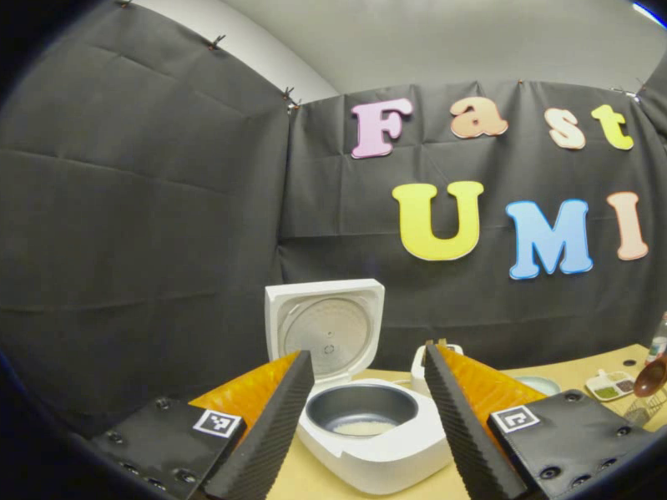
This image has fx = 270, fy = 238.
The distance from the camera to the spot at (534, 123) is 766 mm.
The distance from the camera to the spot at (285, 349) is 479 mm.
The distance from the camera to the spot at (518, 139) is 802 mm.
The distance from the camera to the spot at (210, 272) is 900 mm.
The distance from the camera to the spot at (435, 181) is 955 mm.
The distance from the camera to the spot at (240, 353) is 961 mm.
